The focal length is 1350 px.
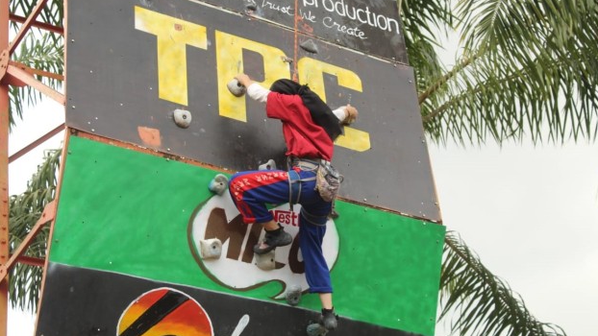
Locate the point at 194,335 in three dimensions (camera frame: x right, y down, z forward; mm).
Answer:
(-780, 1255, 10079)

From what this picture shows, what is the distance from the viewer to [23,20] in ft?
43.3

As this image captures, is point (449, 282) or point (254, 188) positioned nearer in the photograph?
point (254, 188)

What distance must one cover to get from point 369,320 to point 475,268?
4046 millimetres

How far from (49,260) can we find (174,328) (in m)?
1.11

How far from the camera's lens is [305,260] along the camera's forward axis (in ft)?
35.0

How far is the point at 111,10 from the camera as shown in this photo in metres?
10.7

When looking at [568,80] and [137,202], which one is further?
[568,80]

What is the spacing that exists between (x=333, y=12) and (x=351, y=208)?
2165mm

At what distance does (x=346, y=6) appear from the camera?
1262 centimetres

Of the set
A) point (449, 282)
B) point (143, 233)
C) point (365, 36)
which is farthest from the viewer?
point (449, 282)

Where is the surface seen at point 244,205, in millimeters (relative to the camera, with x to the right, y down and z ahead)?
(-415, 290, 10297)

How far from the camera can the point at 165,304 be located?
10.0m

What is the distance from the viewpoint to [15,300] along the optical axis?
15961mm

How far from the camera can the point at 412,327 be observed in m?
11.3

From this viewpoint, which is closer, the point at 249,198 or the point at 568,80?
the point at 249,198

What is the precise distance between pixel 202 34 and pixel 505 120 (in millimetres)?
4572

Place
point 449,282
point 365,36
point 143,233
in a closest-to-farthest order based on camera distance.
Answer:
point 143,233 < point 365,36 < point 449,282

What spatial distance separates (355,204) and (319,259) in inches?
31.5

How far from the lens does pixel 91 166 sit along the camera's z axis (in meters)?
9.91

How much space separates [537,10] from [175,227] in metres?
5.24

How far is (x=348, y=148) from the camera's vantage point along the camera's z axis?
11.6 metres

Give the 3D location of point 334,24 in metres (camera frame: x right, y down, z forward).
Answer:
(0.32, -1.32, 12.37)
